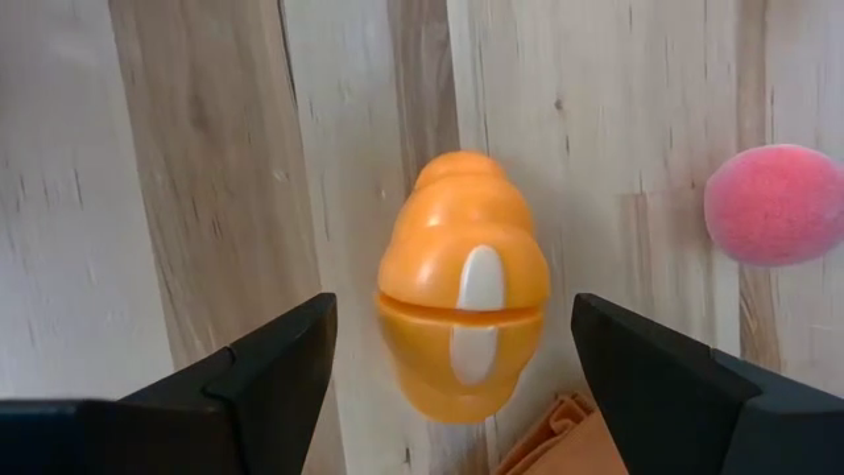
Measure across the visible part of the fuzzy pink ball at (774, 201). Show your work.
Real span ≈ 3.2 cm
Edges: (774, 145), (774, 265)
Apparent span = 265 − 145 = 120 px
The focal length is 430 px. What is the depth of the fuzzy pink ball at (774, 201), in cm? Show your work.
Distance from the camera = focal length × real span ÷ apparent span = 430 × 3.2 ÷ 120 = 11.5 cm
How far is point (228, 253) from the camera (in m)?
0.119
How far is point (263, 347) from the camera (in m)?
0.073
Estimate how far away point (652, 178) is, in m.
0.131
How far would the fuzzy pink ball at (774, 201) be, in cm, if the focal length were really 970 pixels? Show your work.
Distance from the camera = focal length × real span ÷ apparent span = 970 × 3.2 ÷ 120 = 25.9 cm
